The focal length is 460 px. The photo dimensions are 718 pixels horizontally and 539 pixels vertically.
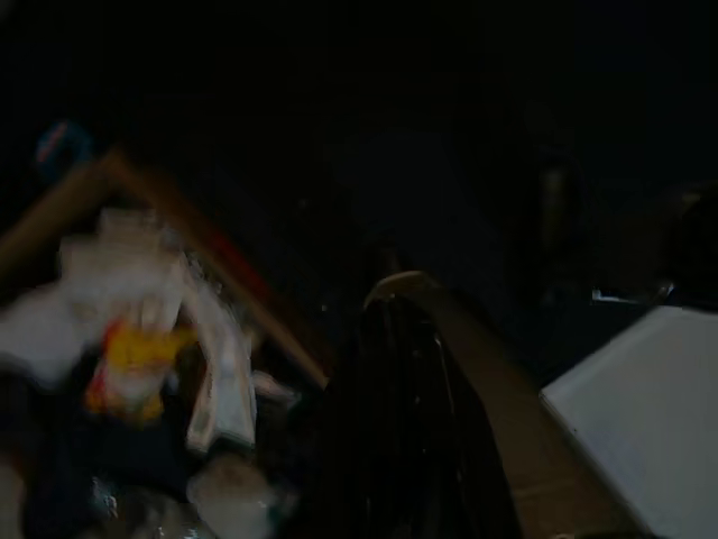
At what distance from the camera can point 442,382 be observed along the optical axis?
0.262ft

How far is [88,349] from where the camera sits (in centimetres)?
36.1

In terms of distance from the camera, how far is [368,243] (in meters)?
0.641

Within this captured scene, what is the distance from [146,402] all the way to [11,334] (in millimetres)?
113

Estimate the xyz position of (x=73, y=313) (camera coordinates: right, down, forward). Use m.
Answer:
(-0.226, 0.036, 0.354)

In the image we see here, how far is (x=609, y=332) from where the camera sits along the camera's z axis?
2.232 ft

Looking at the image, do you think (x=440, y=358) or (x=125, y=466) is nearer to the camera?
(x=440, y=358)

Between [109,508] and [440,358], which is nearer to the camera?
[440,358]

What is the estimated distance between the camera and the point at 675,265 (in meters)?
0.339

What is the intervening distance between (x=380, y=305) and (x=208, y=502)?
37.4 cm

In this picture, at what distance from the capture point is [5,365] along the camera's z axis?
355mm

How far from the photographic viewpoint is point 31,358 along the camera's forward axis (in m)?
0.357

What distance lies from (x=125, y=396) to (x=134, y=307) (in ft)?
0.245

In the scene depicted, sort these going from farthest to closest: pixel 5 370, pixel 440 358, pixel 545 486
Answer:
pixel 5 370
pixel 545 486
pixel 440 358

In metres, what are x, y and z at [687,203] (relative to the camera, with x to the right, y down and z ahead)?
(0.263, -0.052, 0.369)

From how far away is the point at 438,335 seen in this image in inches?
3.62

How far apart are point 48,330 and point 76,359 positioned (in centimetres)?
3.1

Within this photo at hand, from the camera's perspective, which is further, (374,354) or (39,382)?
(39,382)

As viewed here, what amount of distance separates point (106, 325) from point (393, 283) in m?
0.231

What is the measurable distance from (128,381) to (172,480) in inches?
3.73

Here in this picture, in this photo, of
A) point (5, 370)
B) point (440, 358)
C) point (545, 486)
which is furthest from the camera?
point (5, 370)

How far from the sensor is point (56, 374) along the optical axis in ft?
1.187

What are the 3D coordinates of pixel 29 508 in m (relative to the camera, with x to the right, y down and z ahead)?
(-0.271, 0.195, 0.371)
